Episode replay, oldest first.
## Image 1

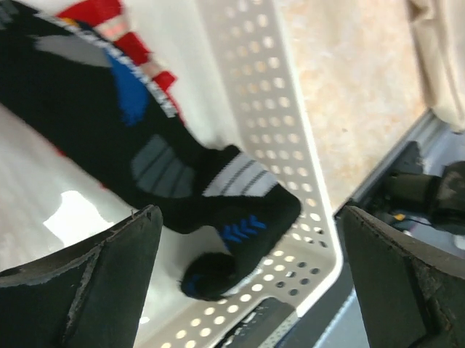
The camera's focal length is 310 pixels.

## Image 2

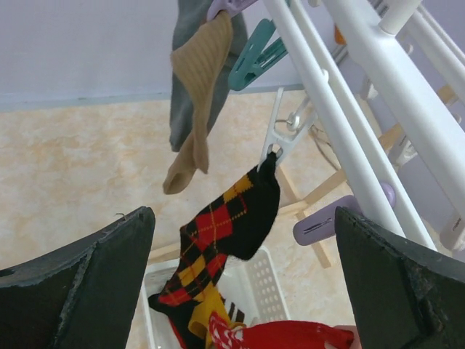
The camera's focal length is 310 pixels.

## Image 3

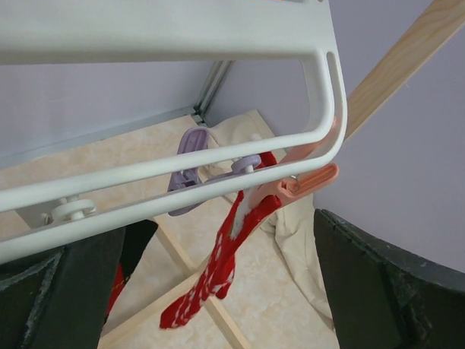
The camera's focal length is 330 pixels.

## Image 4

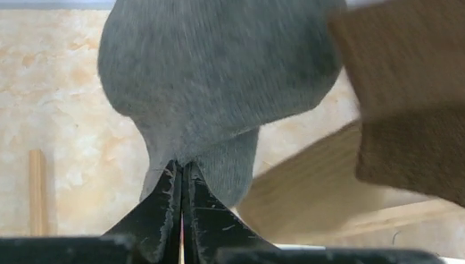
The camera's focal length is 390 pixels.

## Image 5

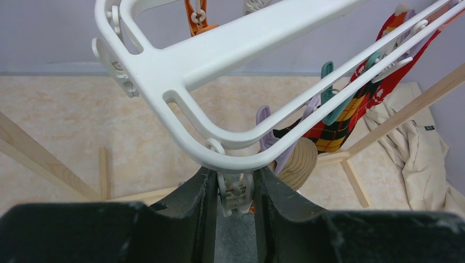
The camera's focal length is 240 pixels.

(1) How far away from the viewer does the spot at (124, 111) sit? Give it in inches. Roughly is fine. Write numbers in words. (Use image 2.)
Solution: twenty-six inches
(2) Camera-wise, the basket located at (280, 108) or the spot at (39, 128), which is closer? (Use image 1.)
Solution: the spot at (39, 128)
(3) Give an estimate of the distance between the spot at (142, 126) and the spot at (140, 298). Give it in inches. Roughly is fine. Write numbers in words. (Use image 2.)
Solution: fourteen inches
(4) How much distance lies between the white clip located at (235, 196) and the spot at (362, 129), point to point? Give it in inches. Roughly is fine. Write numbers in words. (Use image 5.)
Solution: twenty-eight inches
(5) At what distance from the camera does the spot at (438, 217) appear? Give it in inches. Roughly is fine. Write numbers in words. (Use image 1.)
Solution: fifteen inches
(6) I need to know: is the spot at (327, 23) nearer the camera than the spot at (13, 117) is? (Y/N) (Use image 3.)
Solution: Y
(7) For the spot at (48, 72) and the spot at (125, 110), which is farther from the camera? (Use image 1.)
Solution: the spot at (125, 110)
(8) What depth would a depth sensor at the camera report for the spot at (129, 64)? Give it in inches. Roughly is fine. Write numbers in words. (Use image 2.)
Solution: twenty-five inches
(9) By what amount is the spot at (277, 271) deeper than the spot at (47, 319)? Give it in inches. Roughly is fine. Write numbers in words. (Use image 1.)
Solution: nine inches
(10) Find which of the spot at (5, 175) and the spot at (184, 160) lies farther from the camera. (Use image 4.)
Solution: the spot at (5, 175)
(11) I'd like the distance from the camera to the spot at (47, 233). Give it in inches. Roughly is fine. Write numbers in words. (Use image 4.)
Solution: fifteen inches
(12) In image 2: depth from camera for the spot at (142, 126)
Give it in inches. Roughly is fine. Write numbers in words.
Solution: twenty-six inches
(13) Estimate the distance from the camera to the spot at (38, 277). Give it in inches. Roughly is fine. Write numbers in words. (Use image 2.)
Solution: three inches
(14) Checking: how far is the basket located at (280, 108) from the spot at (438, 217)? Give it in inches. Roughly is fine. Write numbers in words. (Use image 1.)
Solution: eleven inches
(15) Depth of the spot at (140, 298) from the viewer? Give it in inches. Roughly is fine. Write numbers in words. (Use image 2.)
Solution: eighteen inches
